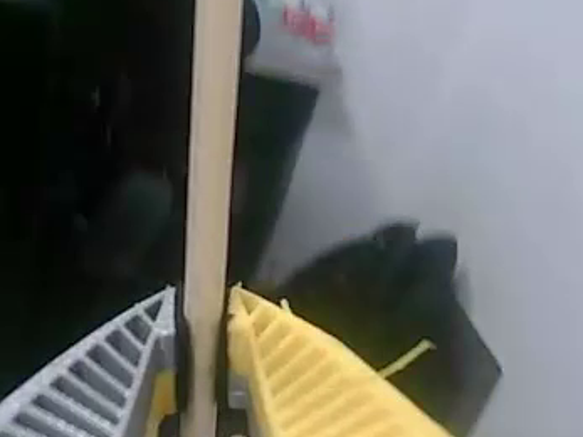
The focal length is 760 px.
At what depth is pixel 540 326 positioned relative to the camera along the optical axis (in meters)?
0.906

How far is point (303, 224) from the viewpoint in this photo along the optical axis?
49.63 inches

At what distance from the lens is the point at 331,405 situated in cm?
10.0

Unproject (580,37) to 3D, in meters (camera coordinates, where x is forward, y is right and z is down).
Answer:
(0.927, 0.349, -0.219)

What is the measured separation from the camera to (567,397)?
84.3 cm

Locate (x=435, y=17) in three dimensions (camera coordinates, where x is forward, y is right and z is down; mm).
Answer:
(1225, 233, -324)

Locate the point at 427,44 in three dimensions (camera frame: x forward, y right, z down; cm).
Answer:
(123.8, 22.2, -28.3)

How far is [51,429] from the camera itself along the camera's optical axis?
9.2 cm

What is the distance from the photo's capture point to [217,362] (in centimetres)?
13.0

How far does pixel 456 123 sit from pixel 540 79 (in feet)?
0.655

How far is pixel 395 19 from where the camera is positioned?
47.98 inches

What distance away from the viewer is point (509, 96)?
105.0 cm

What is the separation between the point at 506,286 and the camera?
3.205ft
